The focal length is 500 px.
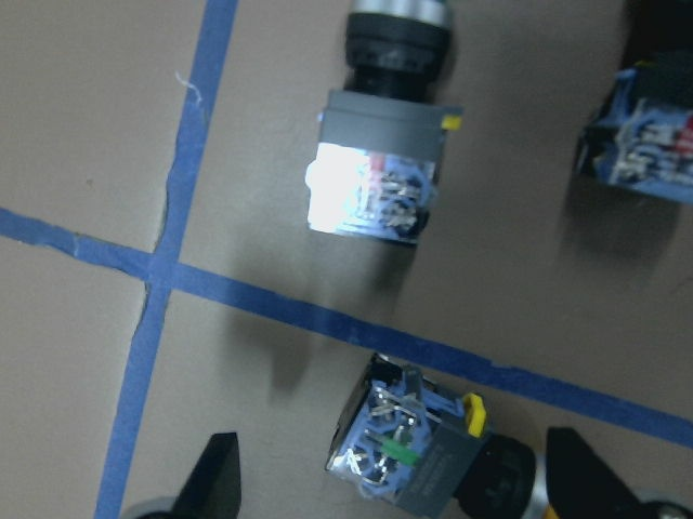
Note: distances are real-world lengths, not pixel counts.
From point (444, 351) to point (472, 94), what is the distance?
0.088m

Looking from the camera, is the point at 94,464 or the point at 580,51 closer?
the point at 580,51

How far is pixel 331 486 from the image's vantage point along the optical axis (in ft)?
0.626

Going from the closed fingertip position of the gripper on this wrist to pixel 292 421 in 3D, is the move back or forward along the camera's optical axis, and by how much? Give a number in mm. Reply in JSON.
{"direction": "forward", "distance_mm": 26}

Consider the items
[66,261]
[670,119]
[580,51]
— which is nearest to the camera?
[670,119]

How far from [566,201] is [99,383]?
7.07 inches

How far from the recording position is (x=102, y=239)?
0.177 meters

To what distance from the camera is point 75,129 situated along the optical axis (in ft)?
0.558

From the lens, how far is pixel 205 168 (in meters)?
0.170

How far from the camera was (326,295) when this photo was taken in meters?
0.177

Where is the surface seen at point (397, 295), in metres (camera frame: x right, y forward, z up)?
(0.017, 0.175, -0.012)

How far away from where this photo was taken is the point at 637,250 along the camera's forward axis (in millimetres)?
167

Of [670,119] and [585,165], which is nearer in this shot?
[670,119]

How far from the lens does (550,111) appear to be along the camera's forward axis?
0.161 m

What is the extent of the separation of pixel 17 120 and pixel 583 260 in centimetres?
19.8

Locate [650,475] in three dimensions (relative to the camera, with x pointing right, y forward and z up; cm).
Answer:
(11.0, 18.3, -7.8)

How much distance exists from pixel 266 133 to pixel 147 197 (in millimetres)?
47

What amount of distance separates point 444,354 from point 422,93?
89mm

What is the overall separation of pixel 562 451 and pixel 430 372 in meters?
0.055

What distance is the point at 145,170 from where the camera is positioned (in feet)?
0.563

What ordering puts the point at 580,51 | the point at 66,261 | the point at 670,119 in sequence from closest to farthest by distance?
the point at 670,119, the point at 580,51, the point at 66,261

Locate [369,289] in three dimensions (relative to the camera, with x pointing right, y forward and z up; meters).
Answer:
(0.007, 0.175, -0.010)

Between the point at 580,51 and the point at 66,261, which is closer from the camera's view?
the point at 580,51

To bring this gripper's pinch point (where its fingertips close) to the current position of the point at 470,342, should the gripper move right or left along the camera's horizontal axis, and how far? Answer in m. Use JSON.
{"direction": "right", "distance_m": 0.030}

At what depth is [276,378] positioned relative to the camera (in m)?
0.184

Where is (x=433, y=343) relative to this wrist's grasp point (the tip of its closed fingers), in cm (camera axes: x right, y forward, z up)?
(1.7, 1.7, 2.8)

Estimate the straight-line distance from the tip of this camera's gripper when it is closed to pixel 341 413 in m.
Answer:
0.029
